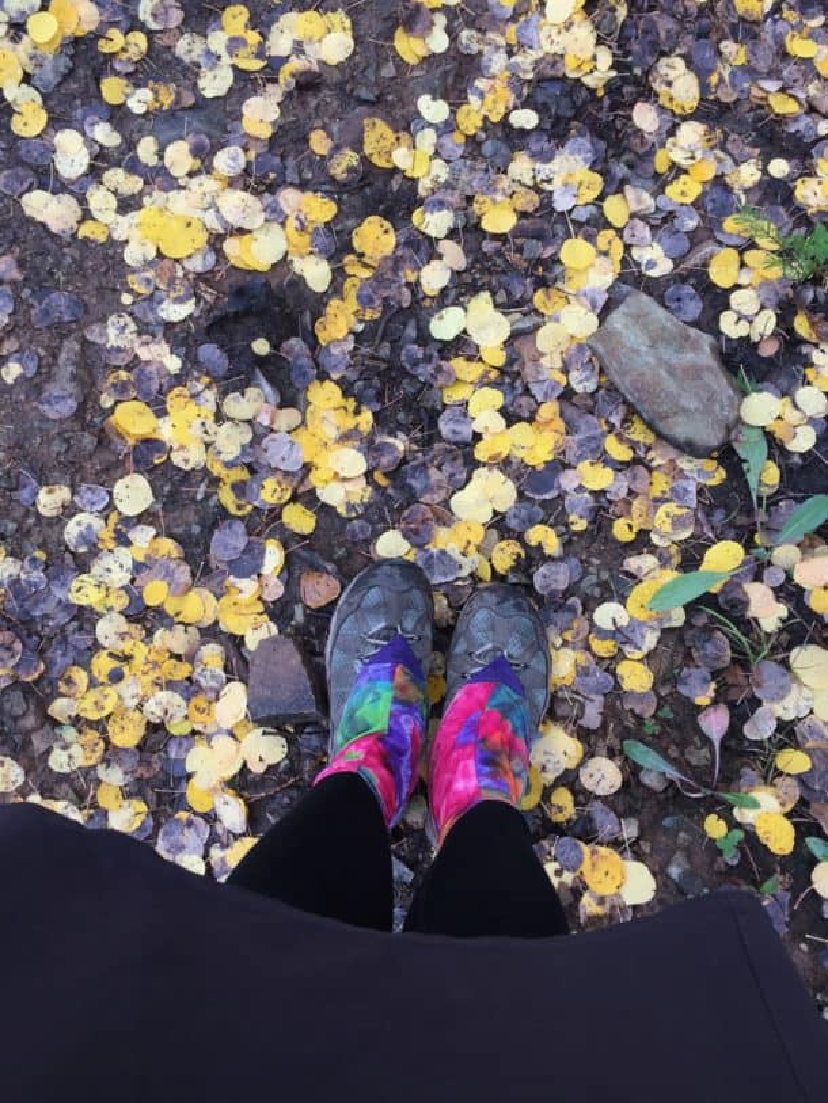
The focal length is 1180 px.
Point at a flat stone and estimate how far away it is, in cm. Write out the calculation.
Position in the image: (668, 375)
Edges: (614, 310), (725, 442)
Size in pixels = √((725 - 614)² + (442 - 310)²) = 172 px
True size ≈ 16.9 cm
Distance = focal length × true size / size in pixels = 1180 × 16.9 / 172 = 115.9 cm
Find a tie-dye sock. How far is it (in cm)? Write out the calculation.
Position in the image: (383, 727)
Edges: (388, 826), (395, 636)
Size in pixels = √((395 - 388)² + (826 - 636)²) = 190 px
True size ≈ 17.7 cm
Distance = focal length × true size / size in pixels = 1180 × 17.7 / 190 = 109.9 cm
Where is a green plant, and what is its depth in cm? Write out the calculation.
Position in the image: (680, 778)
Edges: (622, 746), (758, 807)
Size in pixels = √((758 - 622)² + (807 - 746)²) = 149 px
True size ≈ 14.0 cm
Distance = focal length × true size / size in pixels = 1180 × 14.0 / 149 = 110.9 cm
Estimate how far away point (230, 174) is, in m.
1.169
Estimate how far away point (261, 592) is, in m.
1.145
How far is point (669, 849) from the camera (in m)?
1.101
